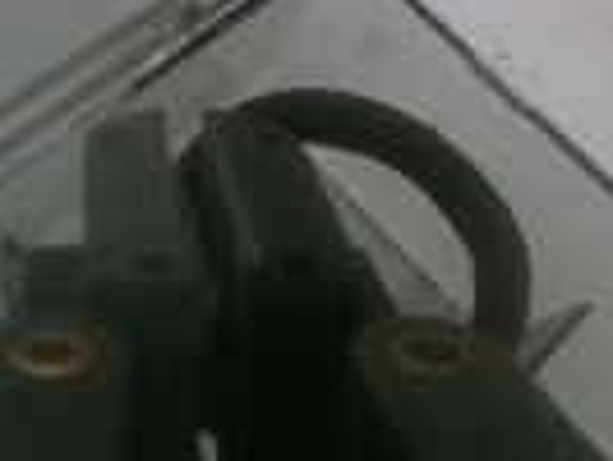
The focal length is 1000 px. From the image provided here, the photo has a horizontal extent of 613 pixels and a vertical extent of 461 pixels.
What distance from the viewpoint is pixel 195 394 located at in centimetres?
8.0

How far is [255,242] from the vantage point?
3.25 inches

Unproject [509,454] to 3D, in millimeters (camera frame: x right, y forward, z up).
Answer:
(12, 66, -13)

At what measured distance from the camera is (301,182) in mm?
93

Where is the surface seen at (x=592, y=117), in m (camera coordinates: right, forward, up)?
(0.053, 0.206, 0.022)

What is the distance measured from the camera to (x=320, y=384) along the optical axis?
0.082 m

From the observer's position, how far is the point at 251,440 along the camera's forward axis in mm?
83

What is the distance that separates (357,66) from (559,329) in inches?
2.47

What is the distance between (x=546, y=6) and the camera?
0.700 feet

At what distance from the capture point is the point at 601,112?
20.7 cm

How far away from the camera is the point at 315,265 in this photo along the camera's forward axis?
0.266 ft

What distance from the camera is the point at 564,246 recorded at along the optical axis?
0.153 m

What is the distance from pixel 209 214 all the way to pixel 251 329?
0.017 m

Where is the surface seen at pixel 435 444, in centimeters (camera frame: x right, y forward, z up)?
(0.7, 6.6, -1.3)

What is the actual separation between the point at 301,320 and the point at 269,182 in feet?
0.056
